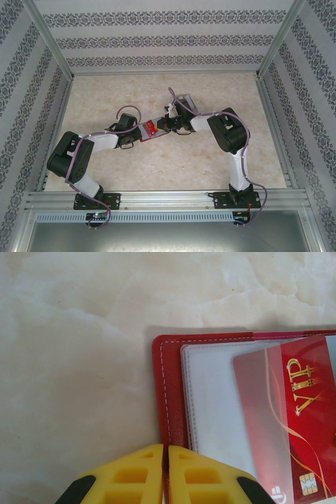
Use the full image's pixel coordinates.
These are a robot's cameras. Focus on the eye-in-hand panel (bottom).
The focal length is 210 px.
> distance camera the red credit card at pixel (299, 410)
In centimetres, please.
10.7 cm.
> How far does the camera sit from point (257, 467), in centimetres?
10.3 cm.
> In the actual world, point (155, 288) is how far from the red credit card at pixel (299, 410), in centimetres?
9.5 cm.
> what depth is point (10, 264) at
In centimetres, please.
7.3 cm.
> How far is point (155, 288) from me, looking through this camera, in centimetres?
9.4 cm.
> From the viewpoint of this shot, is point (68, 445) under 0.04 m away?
Nope.
